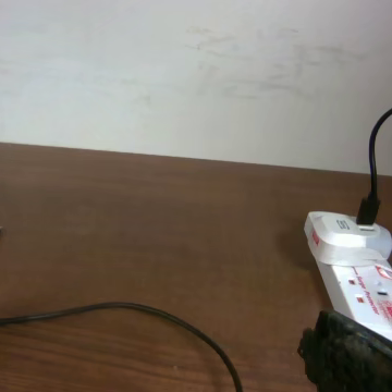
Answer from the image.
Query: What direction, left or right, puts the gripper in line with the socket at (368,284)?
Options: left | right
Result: right
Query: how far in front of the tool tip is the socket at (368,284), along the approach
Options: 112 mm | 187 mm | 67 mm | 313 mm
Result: 187 mm
